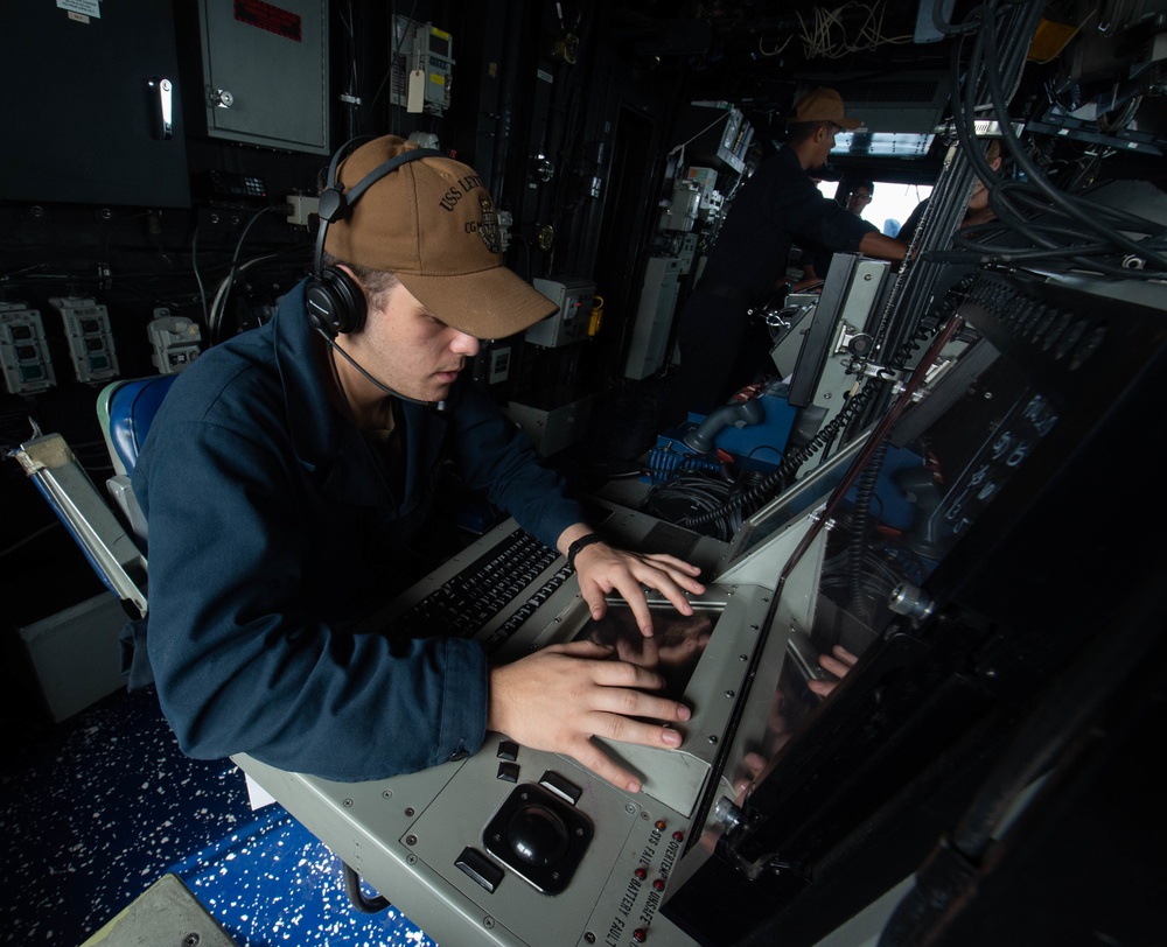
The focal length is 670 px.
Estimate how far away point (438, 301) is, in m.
0.710
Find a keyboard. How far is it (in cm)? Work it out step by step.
Location: (489, 593)
Opposite edges: (403, 632), (557, 558)
Apparent size = sqrt((557 - 403)^2 + (632 - 558)^2) = 171 px
True size: about 19.6 cm
Depth = focal length * true size / apparent size = 670 * 19.6 / 171 = 76.8 cm
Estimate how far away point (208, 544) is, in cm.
57.2
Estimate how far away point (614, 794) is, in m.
0.550
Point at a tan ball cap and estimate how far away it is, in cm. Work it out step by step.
Location: (434, 240)
Opposite edges: (346, 159), (530, 324)
Apparent size = sqrt((530 - 346)^2 + (324 - 159)^2) = 247 px
True size: about 26.5 cm
Depth = focal length * true size / apparent size = 670 * 26.5 / 247 = 71.9 cm
